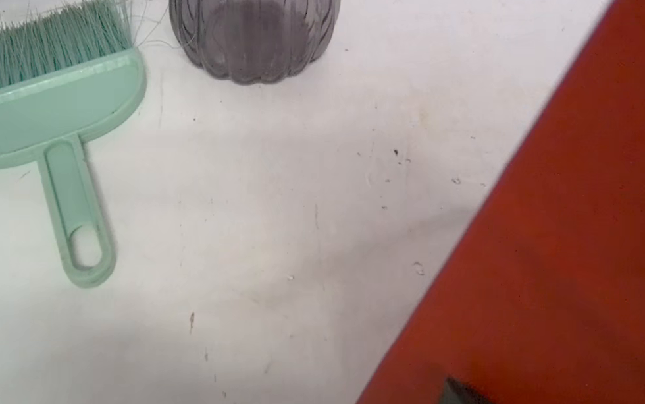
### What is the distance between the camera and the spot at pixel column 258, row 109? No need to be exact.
It's about 25 cm away.

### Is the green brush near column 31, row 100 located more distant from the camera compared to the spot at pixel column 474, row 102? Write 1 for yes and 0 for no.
0

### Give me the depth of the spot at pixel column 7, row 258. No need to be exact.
That's 18 cm.

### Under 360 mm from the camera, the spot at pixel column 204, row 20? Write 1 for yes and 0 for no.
1

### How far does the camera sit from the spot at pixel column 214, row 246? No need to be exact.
It's about 19 cm away.

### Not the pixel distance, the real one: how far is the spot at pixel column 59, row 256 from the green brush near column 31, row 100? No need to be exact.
Around 10 cm, point to point.

